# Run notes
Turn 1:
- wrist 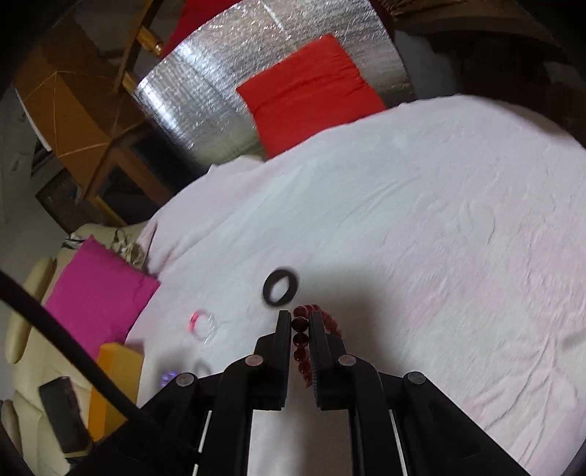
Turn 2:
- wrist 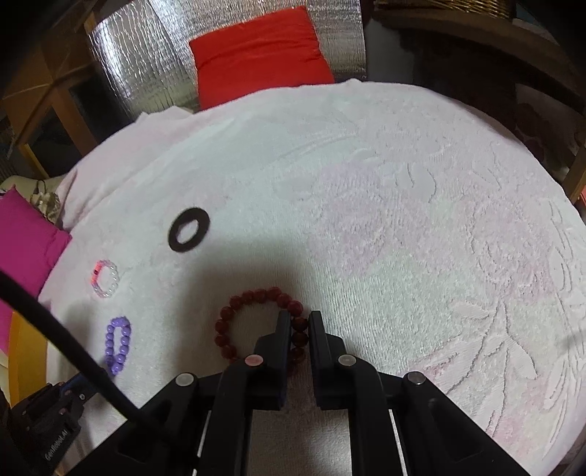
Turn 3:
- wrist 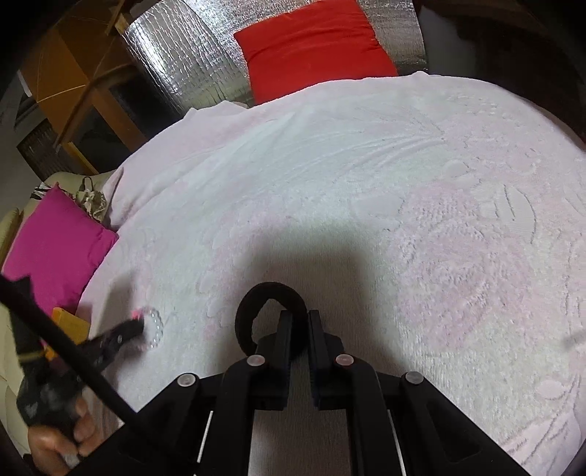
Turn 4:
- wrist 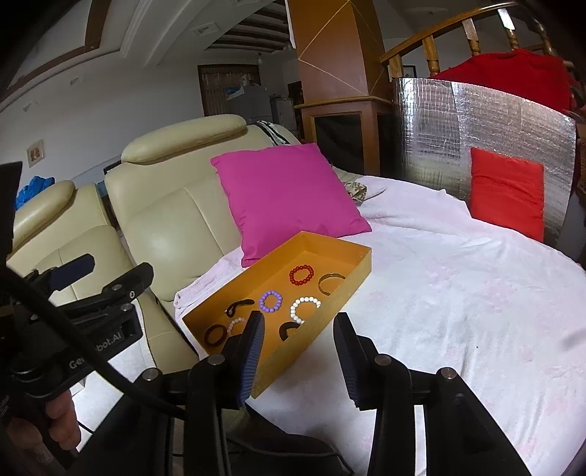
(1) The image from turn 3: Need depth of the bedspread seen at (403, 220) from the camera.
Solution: 14.2 centimeters
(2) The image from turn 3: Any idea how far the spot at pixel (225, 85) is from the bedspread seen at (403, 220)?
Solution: 86.7 centimeters
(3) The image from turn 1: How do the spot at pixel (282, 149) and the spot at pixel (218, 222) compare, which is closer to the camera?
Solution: The spot at pixel (218, 222)
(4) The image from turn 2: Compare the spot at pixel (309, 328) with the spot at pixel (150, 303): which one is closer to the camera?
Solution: The spot at pixel (309, 328)
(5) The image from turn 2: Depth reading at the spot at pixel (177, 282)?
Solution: 17.5 centimeters
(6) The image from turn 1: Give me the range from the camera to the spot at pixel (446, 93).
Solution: 58.2 centimeters
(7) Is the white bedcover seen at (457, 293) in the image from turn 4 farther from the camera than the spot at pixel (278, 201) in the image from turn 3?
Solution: Yep
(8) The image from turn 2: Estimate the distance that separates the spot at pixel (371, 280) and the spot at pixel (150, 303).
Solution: 18.6 centimeters
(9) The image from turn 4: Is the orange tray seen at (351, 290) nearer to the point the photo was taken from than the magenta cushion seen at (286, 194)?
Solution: Yep
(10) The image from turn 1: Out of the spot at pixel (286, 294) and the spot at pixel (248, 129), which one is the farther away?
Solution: The spot at pixel (248, 129)
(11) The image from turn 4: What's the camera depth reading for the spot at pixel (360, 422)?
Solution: 23.6 centimeters
